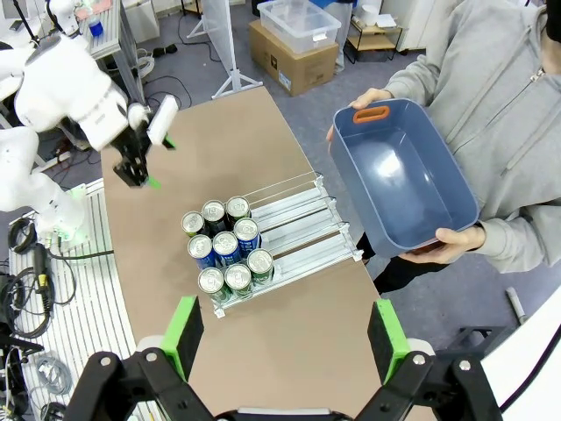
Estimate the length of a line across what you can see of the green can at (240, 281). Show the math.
Real span ≈ 5.0 cm
Edges: (225, 281), (251, 281)
Apparent span = 251 − 225 = 26 px
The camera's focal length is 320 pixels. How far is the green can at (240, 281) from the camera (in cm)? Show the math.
Distance = focal length × real span ÷ apparent span = 320 × 5.0 ÷ 26 = 61.5 cm
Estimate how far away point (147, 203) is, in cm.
83.1
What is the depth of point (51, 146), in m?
1.953
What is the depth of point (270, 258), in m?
0.625
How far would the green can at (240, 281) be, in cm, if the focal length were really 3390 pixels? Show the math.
Distance = focal length × real span ÷ apparent span = 3390 × 5.0 ÷ 26 = 651.9 cm
